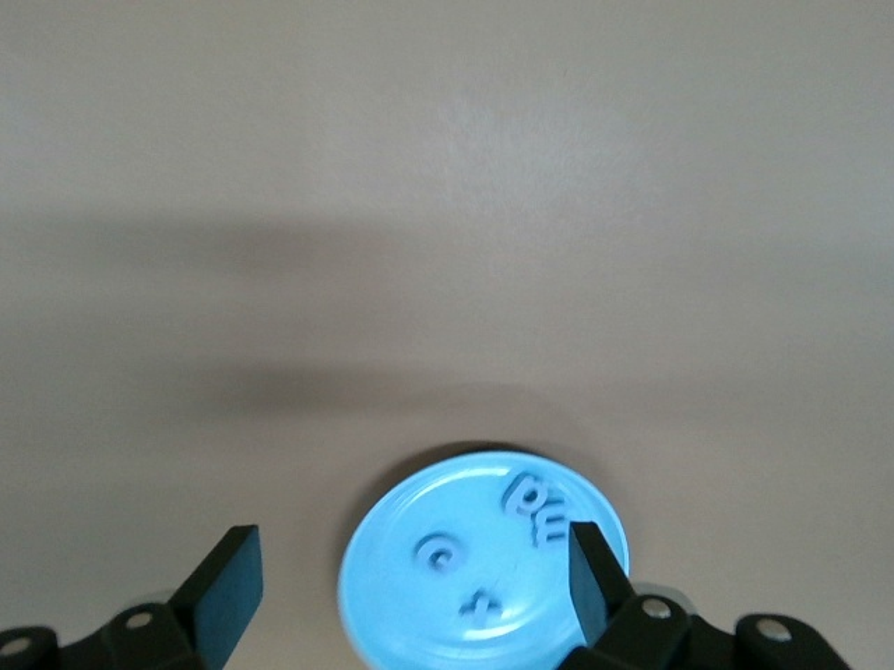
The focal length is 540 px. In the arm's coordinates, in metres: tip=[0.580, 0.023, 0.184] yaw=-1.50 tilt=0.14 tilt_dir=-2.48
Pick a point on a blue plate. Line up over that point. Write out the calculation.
Blue plate: at (454, 575)
Spot straight below the gripper: (407, 363)
Gap right in the picture ≈ 0.029 m
Gap up in the picture ≈ -0.158 m
Picture right, in the arm's axes = (cos(yaw), sin(yaw)) = (cos(-1.50), sin(-1.50)) = (0.071, -0.997)
Picture up, in the arm's axes = (-sin(yaw), cos(yaw)) = (0.997, 0.071)
Move = gap right × picture right + gap up × picture up = 0.029 × (0.071, -0.997) + (-0.158) × (0.997, 0.071) = (-0.155, -0.040) m
Target = tip + move = (0.580, 0.023) + (-0.155, -0.040) = (0.425, -0.017) m
Distance to move = √((-0.155)² + (-0.040)²) = 0.160 m
Already lined up (within 0.02 m)? 0.160 ≥ 0.02, so no
